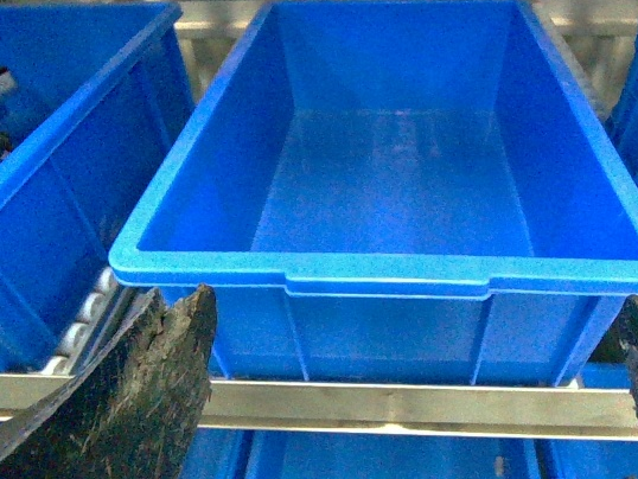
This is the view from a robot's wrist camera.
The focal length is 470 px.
Q1. How should I move, left or right, to get my gripper in line with the metal strip at 567,420?
A1. Right.

Q2. Vertically, in the tool's frame, how far is it from the tool tip's line to the metal strip at 567,420?
A2. Down 26.7 centimetres.

Q3. How far away along the pointing direction is the metal strip at 567,420 from the gripper fingertips?
A3. 15.9 centimetres.

